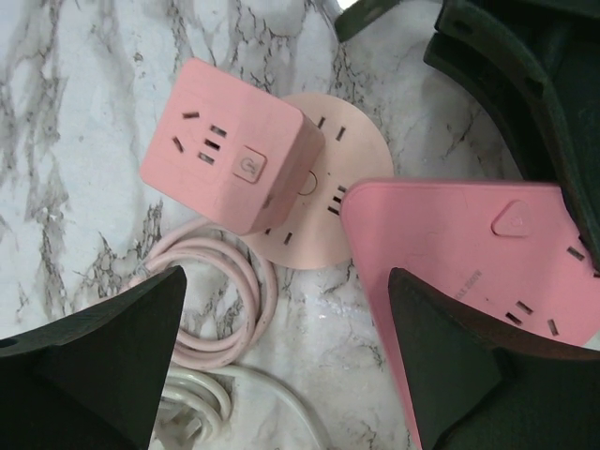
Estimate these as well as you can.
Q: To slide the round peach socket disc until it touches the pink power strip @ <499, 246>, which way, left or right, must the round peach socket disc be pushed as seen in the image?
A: Right
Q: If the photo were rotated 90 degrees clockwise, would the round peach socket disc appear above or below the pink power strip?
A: Above
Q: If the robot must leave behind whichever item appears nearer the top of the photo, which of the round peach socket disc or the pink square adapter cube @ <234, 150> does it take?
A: The round peach socket disc
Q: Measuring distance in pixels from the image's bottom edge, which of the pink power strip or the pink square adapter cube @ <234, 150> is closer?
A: The pink power strip
